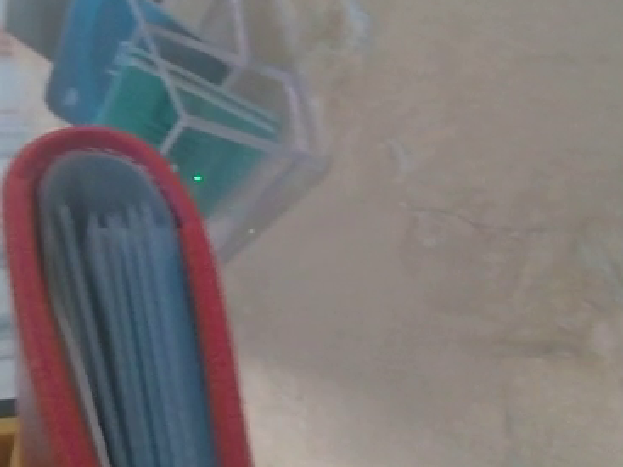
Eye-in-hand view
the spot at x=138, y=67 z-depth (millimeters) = 213
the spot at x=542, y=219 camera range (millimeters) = 151
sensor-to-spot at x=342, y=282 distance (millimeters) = 219
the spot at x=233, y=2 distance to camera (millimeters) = 233
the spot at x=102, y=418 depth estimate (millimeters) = 73
